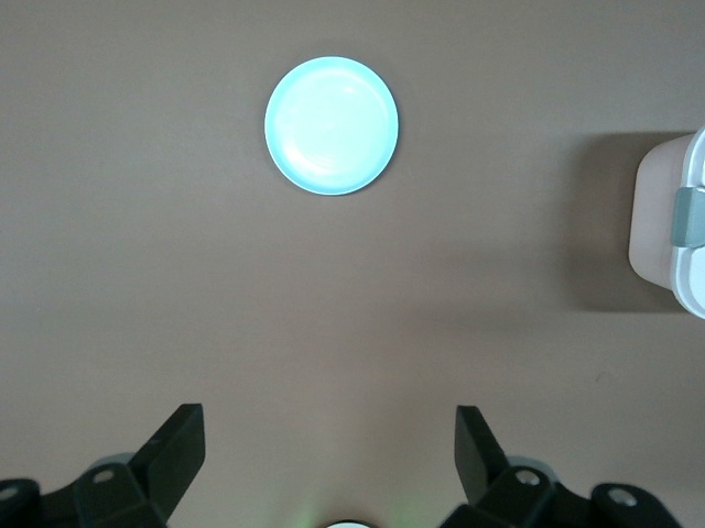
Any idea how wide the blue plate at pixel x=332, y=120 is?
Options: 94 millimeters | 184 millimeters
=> 184 millimeters
